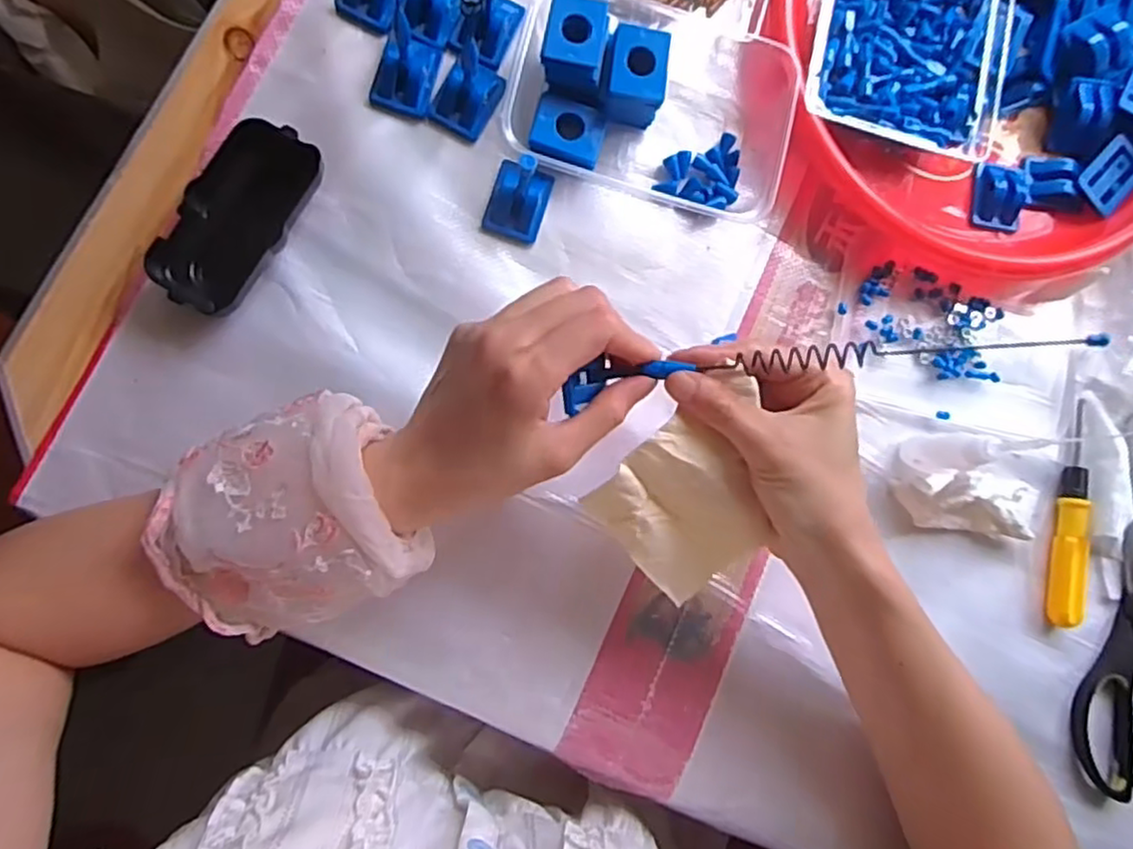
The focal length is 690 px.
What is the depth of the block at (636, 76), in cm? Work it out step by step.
Edges: (644, 27), (626, 125)
Real size ≈ 6.0 cm
Size in the image = √((644 - 626)² + (125 - 27)²) = 100 px
Distance = focal length × real size / size in the image = 690 × 6.0 / 100 = 41.4 cm
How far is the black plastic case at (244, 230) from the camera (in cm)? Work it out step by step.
Edges: (295, 131), (171, 299)
Real size ≈ 11.6 cm
Size in the image = √((295 - 171)² + (299 - 131)²) = 209 px
Distance = focal length × real size / size in the image = 690 × 11.6 / 209 = 38.3 cm
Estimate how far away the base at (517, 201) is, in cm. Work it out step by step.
Edges: (531, 157), (504, 239)
Real size ≈ 5.1 cm
Size in the image = √((531 - 504)² + (239 - 157)²) = 86 px
Distance = focal length × real size / size in the image = 690 × 5.1 / 86 = 40.9 cm
